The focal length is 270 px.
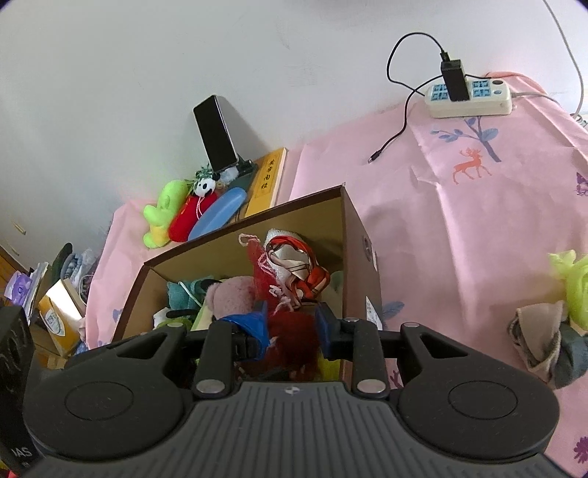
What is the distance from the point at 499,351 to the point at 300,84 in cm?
53.3

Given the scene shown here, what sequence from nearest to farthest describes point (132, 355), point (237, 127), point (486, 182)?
point (132, 355)
point (486, 182)
point (237, 127)

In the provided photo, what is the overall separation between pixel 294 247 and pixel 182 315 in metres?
0.15

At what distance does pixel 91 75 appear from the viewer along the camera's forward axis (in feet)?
1.48

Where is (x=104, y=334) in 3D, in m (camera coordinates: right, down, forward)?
(-0.481, 0.242, 0.546)

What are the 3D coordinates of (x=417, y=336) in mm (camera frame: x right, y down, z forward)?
(40, 31, 78)

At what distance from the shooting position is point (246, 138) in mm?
586

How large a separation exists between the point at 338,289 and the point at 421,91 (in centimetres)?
43.8

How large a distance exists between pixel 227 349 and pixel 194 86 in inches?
22.97

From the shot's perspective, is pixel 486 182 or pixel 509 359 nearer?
pixel 509 359

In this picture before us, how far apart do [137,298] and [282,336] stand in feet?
0.86

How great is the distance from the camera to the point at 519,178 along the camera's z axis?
0.813 feet

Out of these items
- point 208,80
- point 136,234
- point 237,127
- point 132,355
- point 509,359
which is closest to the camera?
point 132,355

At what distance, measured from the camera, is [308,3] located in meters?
0.35

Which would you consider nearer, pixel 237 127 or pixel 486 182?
pixel 486 182

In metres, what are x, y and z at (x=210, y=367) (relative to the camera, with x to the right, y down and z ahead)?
(-0.022, 0.033, 0.064)

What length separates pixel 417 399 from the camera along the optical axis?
4.9 centimetres

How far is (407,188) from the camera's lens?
1.124 feet

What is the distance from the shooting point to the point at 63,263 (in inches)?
27.95

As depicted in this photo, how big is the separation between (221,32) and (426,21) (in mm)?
391

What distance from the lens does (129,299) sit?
329mm

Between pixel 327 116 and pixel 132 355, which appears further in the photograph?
pixel 327 116

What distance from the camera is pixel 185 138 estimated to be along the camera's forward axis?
1.929 feet
